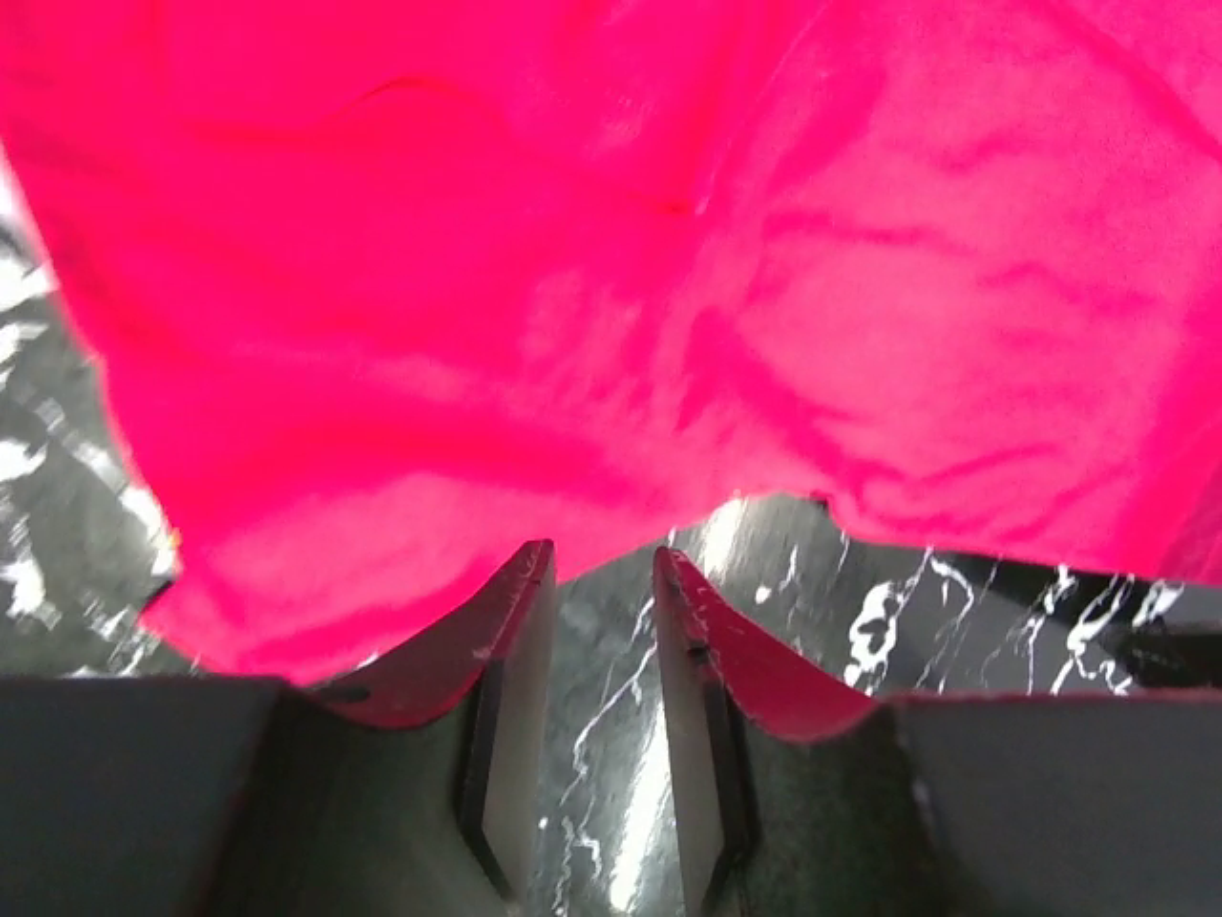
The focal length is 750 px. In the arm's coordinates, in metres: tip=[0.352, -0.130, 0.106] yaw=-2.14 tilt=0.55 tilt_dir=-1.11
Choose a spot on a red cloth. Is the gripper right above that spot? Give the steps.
Red cloth: at (440, 285)
Where the gripper would land: (520, 422)
Offset right in the picture ~ -0.021 m
Offset up in the picture ~ 0.040 m
Picture right, in the arm's axes = (cos(yaw), sin(yaw)) = (cos(-2.14), sin(-2.14)) = (-0.539, -0.842)
Picture up, in the arm's axes = (-sin(yaw), cos(yaw)) = (0.842, -0.539)
Move = offset right * picture right + offset up * picture up = -0.021 * (-0.539, -0.842) + 0.040 * (0.842, -0.539) = (0.045, -0.004) m
New position = tip + move = (0.352, -0.130) + (0.045, -0.004) = (0.397, -0.134) m
Length of the move = sqrt(0.045**2 + (-0.004)**2) = 0.045 m
Lined up (within 0.02 m)? 0.045 >= 0.02, so no
